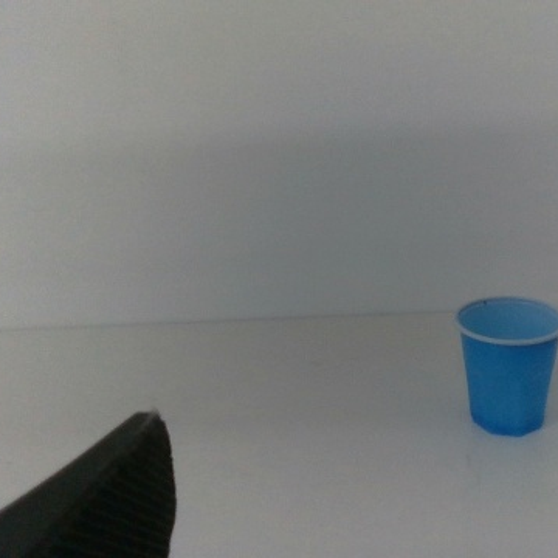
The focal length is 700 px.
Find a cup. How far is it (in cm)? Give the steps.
Location: (512, 326)
Edge pixels: (511, 298), (511, 434)
Size in the image = 434 − 298 = 136 px
Physical size ≈ 9.1 cm
Distance from the camera = focal length × physical size / size in the image = 700 × 9.1 / 136 = 46.8 cm
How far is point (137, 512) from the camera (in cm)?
10.1
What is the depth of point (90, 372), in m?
0.59
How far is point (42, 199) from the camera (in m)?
0.63
